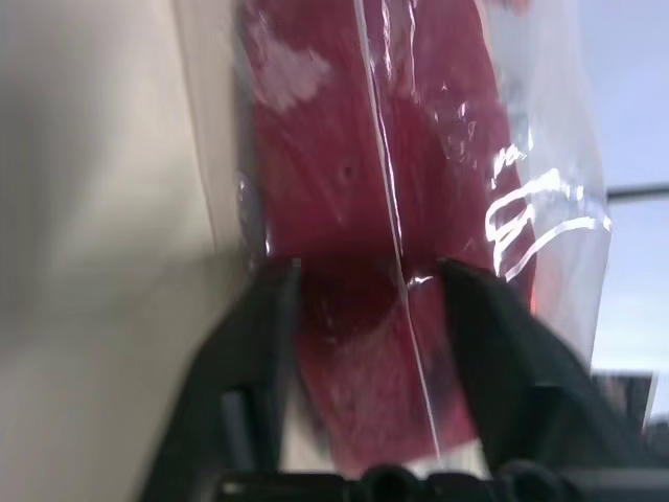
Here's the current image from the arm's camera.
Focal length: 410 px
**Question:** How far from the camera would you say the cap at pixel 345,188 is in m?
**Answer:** Roughly 0.103 metres from the viewpoint.

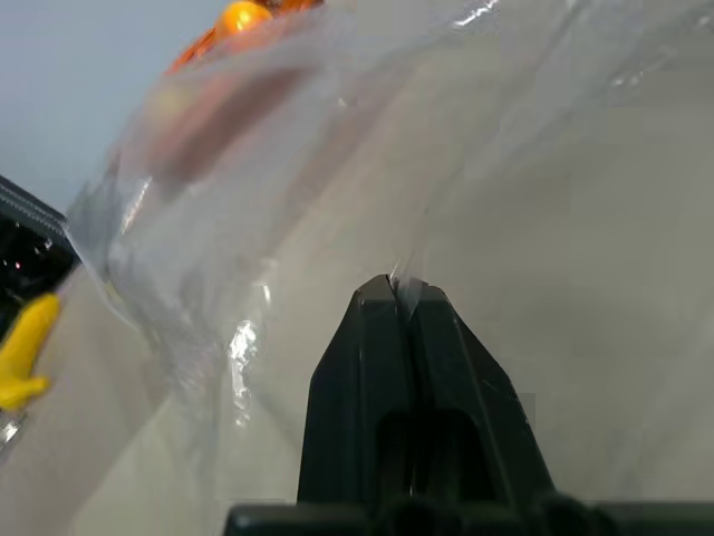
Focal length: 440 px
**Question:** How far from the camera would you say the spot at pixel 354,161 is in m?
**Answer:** Roughly 0.256 metres from the viewpoint.

